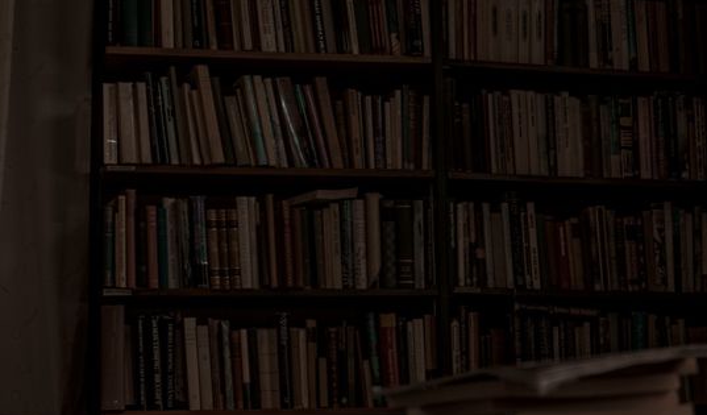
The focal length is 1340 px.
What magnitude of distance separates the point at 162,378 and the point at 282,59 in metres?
0.90

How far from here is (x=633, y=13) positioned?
151 inches

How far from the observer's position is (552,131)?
375 centimetres

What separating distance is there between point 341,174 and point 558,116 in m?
0.66

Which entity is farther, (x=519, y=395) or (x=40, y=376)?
(x=40, y=376)

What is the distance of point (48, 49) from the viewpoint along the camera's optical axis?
3801 millimetres

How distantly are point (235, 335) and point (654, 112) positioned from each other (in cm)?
135

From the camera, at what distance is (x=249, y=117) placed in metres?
3.60

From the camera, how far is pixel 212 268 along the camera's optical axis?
139 inches

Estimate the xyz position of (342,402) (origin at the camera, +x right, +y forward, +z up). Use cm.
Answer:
(-3, 354, -51)

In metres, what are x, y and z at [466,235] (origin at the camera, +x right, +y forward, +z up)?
(0.31, 3.65, -0.08)

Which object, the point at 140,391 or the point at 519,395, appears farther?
the point at 140,391

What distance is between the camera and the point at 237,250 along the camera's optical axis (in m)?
3.55

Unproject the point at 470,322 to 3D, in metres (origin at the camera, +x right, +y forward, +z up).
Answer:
(0.32, 3.62, -0.31)

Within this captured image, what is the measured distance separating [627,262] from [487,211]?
0.43 meters

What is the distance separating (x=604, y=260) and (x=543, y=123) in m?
0.42

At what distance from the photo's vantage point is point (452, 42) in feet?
12.1

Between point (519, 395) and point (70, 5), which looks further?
point (70, 5)

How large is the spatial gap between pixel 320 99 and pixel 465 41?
0.43 meters

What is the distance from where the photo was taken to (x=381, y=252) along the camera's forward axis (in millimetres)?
3607

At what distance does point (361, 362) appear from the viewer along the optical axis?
357 cm
